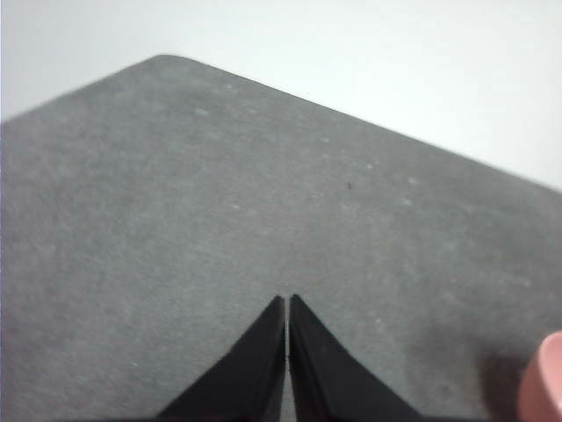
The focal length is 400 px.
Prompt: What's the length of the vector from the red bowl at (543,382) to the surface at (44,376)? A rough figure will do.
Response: 27 cm

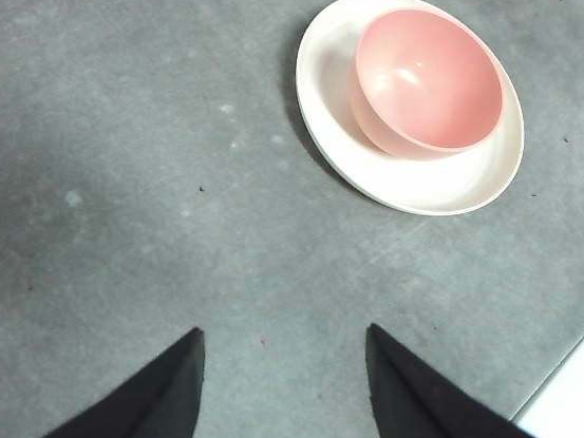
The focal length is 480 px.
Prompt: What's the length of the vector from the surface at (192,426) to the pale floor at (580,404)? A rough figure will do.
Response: 36 cm

